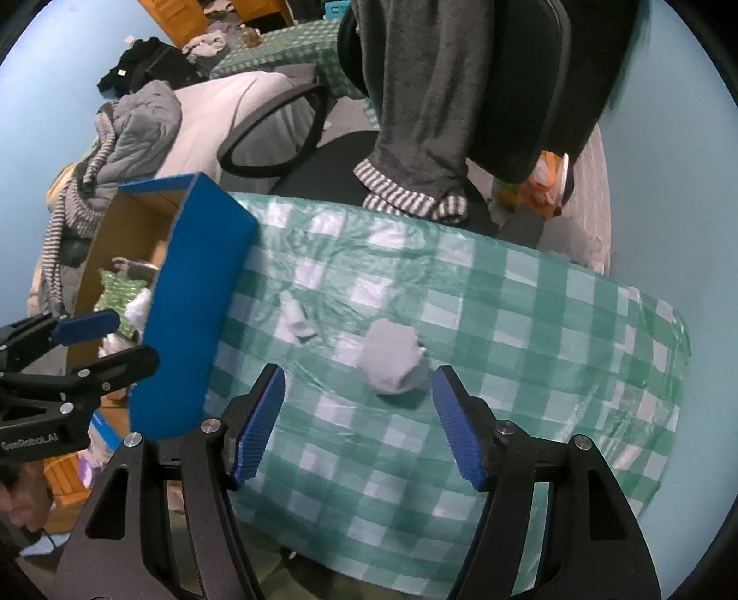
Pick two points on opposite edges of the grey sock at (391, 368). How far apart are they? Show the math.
Physical size ~ 5.8 cm
Edge pixels: (383, 394), (405, 326)
Size in pixels = sqrt((405 - 383)**2 + (394 - 326)**2) = 71 px
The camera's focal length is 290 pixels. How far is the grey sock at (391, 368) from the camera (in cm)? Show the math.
Depth = focal length * physical size / size in pixels = 290 * 5.8 / 71 = 23.7 cm
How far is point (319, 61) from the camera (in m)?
1.065
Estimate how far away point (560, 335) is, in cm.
21.9
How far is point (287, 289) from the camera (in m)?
0.298
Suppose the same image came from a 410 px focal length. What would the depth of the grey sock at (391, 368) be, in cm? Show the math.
Depth = focal length * physical size / size in pixels = 410 * 5.8 / 71 = 33.5 cm
